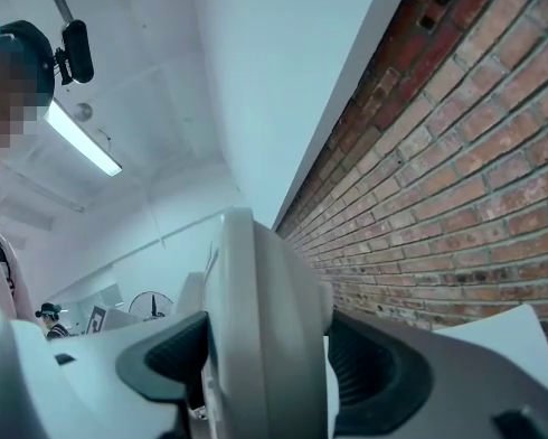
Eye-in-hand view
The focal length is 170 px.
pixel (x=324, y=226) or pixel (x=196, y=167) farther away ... pixel (x=196, y=167)
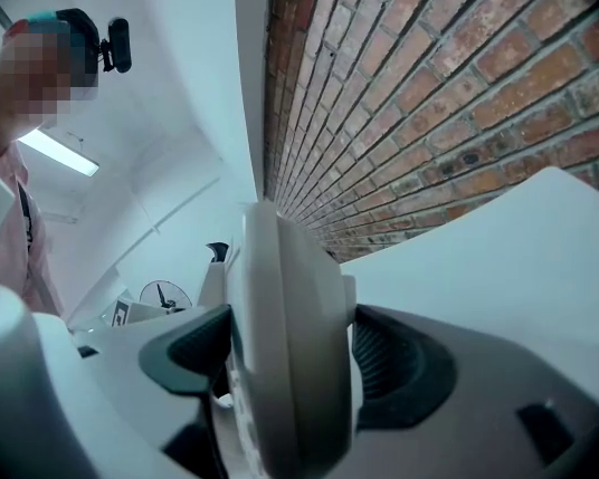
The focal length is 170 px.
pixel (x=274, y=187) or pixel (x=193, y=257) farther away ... pixel (x=193, y=257)
